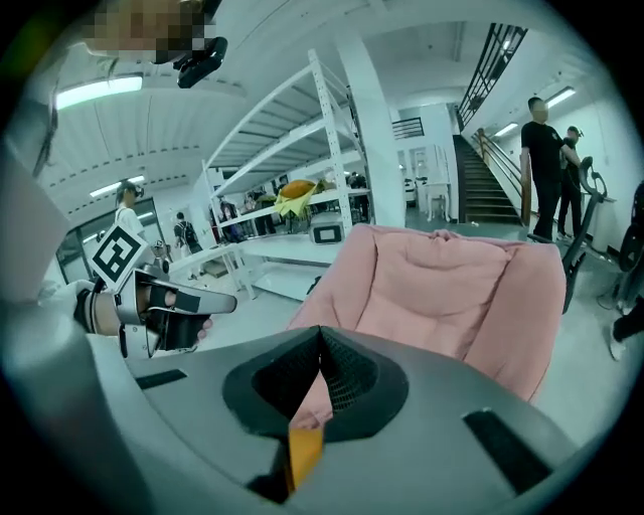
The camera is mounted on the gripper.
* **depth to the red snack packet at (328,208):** Not visible
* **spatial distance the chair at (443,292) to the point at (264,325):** 151 centimeters
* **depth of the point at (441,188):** 220 centimeters
